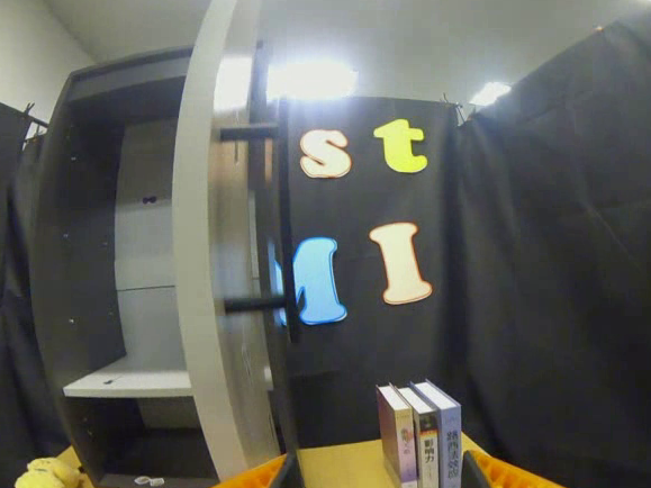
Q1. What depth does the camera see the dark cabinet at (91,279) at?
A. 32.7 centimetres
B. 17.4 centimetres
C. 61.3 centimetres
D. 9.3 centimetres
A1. C

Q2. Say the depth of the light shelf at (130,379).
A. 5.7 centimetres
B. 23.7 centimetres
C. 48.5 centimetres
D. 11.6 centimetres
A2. C

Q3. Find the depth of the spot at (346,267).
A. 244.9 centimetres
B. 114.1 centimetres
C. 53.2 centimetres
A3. B

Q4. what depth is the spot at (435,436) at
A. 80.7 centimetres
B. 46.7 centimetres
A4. B

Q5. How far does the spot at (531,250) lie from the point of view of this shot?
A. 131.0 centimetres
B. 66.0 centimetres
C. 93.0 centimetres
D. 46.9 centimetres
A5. C

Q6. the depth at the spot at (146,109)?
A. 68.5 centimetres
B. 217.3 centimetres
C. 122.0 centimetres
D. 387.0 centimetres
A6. A

